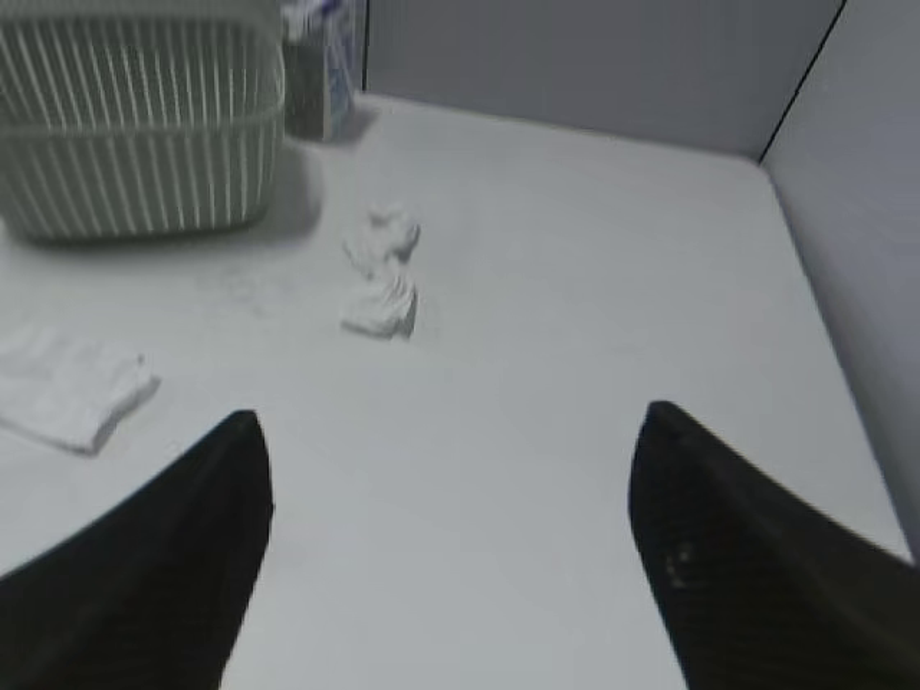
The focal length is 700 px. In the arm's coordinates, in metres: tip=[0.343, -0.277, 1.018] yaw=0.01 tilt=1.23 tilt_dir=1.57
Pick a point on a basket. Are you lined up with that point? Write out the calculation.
Basket: at (145, 144)
Going straight down, the gripper lands: below the picture
Offset right in the picture ≈ -0.180 m
Offset up in the picture ≈ 0.320 m
Picture right, in the arm's axes = (cos(yaw), sin(yaw)) = (cos(0.01), sin(0.01)) = (1.000, 0.010)
Picture up, in the arm's axes = (-sin(yaw), cos(yaw)) = (-0.010, 1.000)
Move = offset right · picture right + offset up · picture up = -0.180 · (1.000, 0.010) + 0.320 · (-0.010, 1.000) = (-0.183, 0.318) m
New position = tip + move = (0.343, -0.277) + (-0.183, 0.318) = (0.160, 0.041) m
Length of the move = √((-0.183)² + 0.318²) = 0.367 m
Lined up (within 0.02 m)? 0.367 ≥ 0.02, so no
